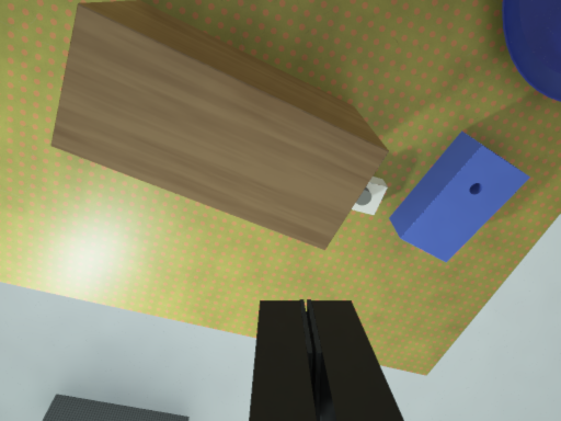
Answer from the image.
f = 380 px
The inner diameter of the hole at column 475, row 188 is 1.3 centimeters.
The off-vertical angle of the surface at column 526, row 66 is 55 deg.
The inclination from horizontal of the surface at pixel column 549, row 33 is 0 deg.
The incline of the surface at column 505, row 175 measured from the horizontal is 0 deg.
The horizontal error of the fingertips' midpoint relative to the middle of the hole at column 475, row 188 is 20.8 centimeters.
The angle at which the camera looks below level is 60 deg.
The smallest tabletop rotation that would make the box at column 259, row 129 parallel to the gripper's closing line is 25 deg.
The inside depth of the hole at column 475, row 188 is 1.4 centimeters.
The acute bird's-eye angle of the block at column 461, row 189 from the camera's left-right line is 59 deg.
